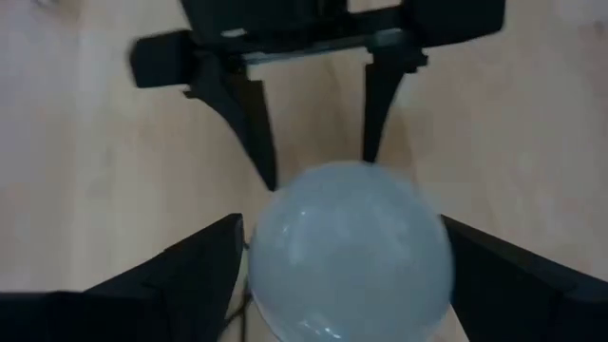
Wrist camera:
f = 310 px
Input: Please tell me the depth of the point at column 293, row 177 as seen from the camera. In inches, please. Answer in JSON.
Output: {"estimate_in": 9.5}
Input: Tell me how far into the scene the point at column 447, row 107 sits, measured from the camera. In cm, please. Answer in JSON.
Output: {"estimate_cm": 22.8}
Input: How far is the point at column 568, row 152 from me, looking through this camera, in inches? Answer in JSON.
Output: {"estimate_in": 7.9}
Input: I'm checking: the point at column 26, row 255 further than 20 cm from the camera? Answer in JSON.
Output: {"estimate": true}
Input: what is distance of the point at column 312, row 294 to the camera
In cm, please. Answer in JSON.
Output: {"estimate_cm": 8.2}
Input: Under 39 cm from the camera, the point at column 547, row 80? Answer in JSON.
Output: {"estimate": true}
